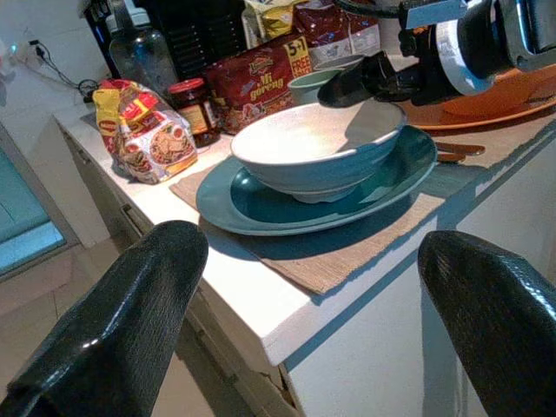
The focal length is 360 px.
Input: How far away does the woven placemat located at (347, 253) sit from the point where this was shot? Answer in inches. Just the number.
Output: 10.6
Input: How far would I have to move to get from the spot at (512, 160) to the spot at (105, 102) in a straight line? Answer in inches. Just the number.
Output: 20.9
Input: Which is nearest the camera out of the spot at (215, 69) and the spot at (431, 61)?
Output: spot at (431, 61)
